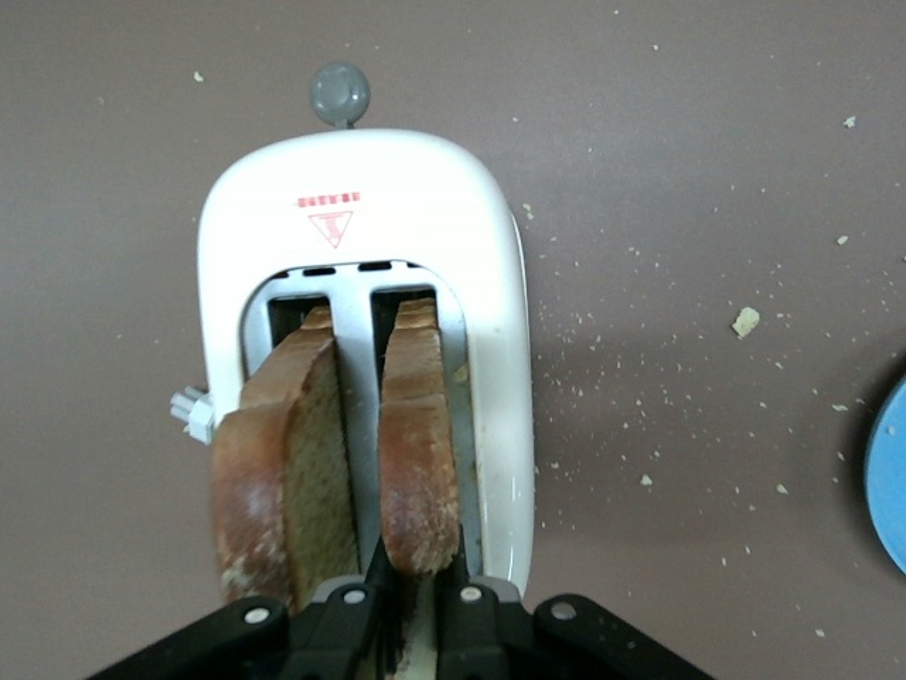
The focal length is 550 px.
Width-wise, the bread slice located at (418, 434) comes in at 18 mm.
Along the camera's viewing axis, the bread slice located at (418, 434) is 139 mm out.
